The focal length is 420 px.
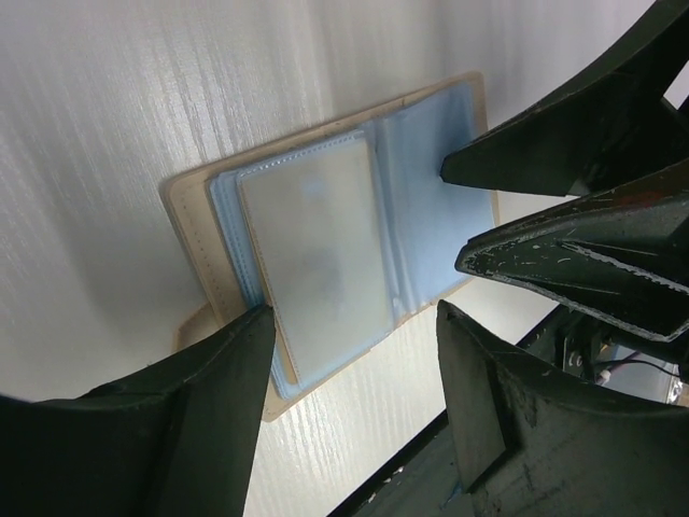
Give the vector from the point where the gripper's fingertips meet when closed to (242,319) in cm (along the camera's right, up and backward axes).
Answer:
(-3.3, 0.1, 2.5)

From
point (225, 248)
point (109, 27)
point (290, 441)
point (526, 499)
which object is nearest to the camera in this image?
point (526, 499)

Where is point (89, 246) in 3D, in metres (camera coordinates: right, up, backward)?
(-0.073, 0.004, -0.116)

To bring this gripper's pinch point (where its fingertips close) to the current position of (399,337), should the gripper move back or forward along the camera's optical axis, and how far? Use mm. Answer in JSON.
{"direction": "forward", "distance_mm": 68}

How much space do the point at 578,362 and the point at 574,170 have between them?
248 millimetres

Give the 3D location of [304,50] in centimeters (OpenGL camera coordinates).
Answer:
(-1.6, 7.1, -14.2)

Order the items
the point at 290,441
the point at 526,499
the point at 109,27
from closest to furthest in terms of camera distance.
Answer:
the point at 526,499, the point at 109,27, the point at 290,441

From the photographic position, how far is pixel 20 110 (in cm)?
10.0

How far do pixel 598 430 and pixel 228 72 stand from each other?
5.08 inches

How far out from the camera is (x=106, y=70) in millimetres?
108

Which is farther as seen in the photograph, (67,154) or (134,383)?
(67,154)

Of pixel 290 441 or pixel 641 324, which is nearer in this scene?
pixel 641 324

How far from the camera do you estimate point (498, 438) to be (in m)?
0.082

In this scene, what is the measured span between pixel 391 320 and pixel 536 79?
16.0cm

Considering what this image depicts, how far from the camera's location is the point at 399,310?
0.205 m

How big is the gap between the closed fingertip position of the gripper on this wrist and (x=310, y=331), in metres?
0.029

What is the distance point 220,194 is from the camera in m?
0.134

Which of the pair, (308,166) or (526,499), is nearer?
(526,499)

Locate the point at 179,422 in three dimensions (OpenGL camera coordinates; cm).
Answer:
(-2.9, -2.8, -7.1)

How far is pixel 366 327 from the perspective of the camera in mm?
192

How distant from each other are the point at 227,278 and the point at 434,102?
11.7cm

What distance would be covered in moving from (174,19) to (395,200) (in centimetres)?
10.5

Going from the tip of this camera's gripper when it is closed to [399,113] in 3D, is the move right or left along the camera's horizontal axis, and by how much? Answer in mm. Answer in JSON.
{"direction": "right", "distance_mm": 20}

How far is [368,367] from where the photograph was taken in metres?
0.207

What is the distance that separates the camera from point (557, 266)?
0.151 metres

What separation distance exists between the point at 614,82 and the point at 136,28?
16.8cm

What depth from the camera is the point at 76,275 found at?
0.381 feet
